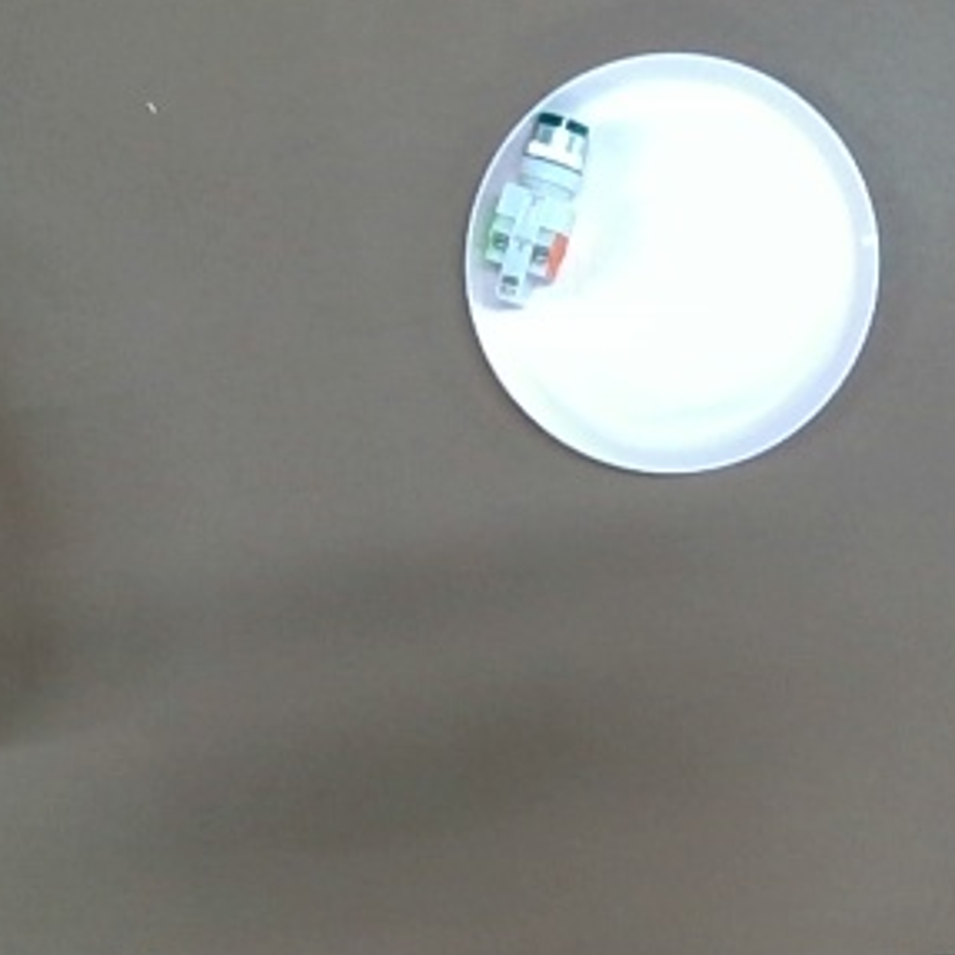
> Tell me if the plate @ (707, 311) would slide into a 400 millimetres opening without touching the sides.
yes
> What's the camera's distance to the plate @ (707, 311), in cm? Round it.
In camera coordinates, the plate @ (707, 311) has a depth of 59 centimetres.
